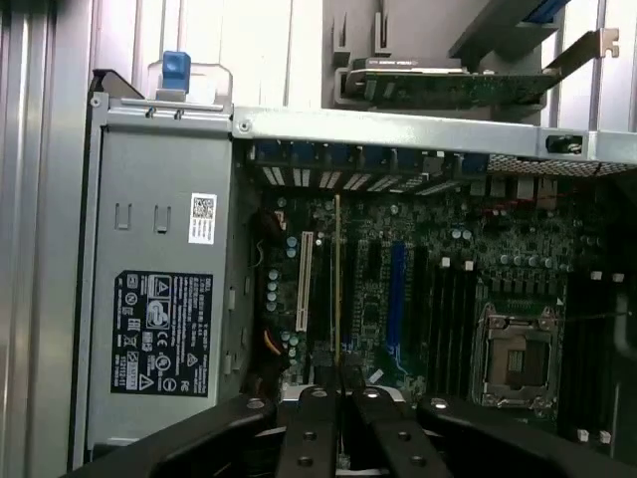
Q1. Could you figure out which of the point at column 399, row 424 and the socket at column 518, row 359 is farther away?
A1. The socket at column 518, row 359

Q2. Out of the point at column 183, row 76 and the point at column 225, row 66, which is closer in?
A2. The point at column 183, row 76

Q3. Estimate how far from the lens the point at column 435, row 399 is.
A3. 4 in

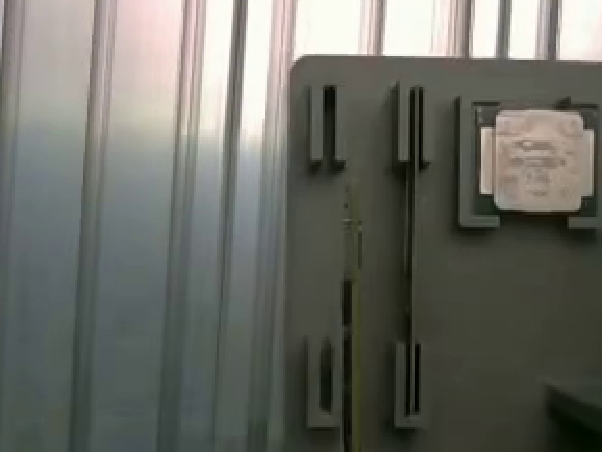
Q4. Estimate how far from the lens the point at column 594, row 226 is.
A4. 14 in

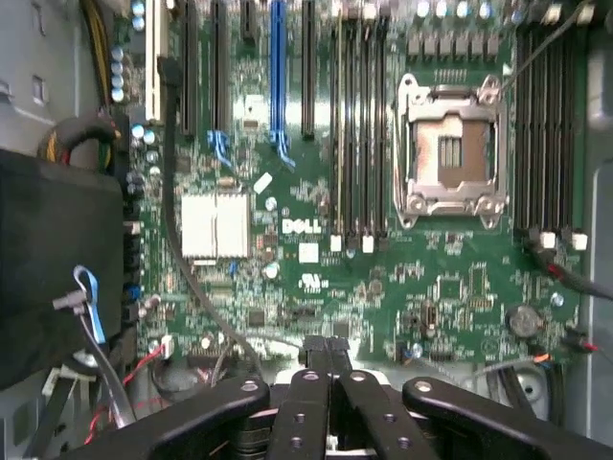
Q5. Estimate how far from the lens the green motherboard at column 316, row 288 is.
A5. 10 in

